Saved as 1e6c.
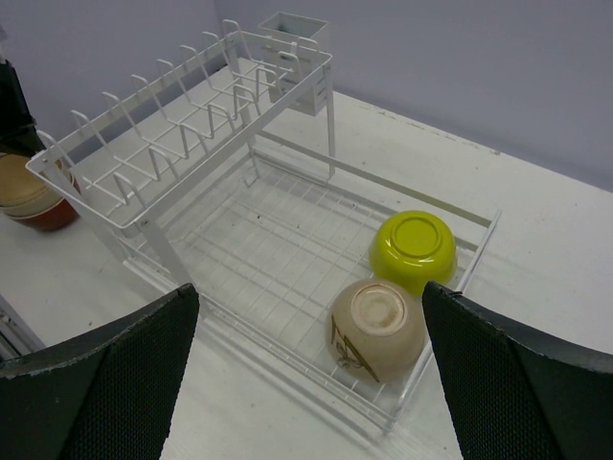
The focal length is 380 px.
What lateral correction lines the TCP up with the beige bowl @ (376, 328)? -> 6.3 centimetres right.
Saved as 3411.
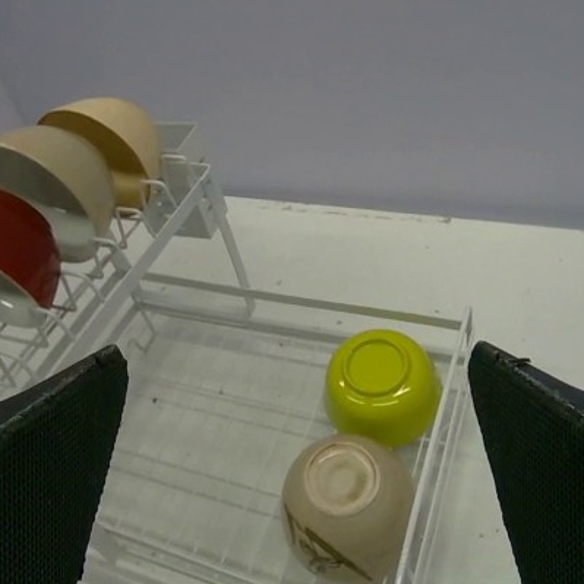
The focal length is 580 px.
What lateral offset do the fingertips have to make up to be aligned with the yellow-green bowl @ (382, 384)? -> 7.1 centimetres right.
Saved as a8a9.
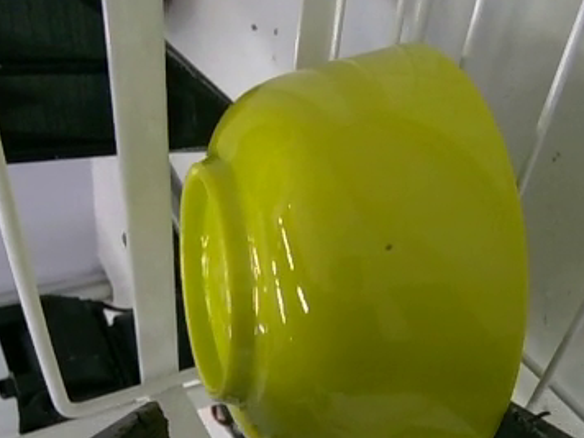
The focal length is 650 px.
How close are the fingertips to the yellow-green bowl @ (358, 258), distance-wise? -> Approximately 4.6 centimetres.
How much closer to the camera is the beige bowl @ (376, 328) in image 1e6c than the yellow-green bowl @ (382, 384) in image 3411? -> 12.7 centimetres.
